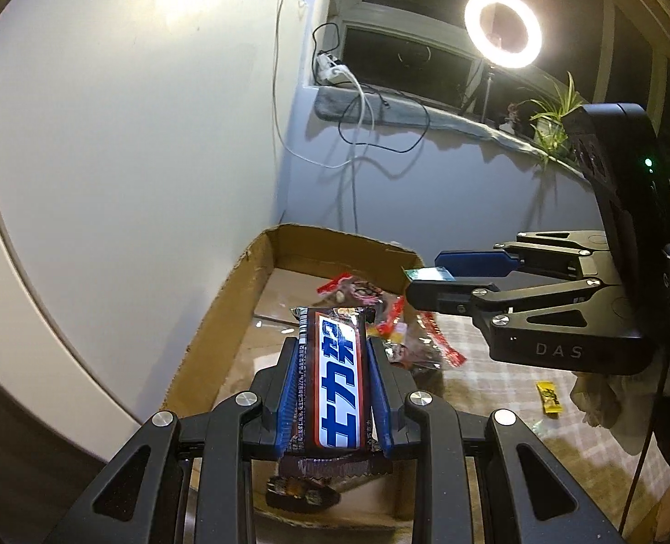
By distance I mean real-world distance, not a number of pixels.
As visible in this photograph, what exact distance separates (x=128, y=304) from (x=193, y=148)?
5.28 inches

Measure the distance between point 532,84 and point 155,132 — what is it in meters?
1.59

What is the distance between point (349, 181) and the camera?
2.195 ft

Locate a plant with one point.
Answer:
(554, 116)

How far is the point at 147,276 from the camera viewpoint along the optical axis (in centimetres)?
16.6

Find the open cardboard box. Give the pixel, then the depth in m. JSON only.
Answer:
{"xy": [229, 298], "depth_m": 0.221}

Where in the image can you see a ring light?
(502, 29)

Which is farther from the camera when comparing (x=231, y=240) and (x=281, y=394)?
(x=231, y=240)

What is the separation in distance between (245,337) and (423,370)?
160mm

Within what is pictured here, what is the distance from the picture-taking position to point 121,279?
134 millimetres

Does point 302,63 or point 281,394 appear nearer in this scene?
point 281,394

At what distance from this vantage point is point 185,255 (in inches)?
8.83

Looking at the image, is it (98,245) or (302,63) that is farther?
(302,63)

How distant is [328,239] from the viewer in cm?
30.3

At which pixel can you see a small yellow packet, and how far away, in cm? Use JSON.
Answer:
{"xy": [550, 397], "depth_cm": 22.5}

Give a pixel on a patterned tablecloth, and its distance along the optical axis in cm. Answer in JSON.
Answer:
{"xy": [499, 381], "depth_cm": 24.7}

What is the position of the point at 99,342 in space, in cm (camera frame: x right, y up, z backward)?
(-13.2, -4.0, -11.3)

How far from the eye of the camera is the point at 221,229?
0.998ft

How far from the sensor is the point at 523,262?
0.511 feet

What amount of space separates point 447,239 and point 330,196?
348 mm

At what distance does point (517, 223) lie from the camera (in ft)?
2.28

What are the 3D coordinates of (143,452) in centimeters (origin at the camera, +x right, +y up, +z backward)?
(-5.0, -4.7, -5.0)
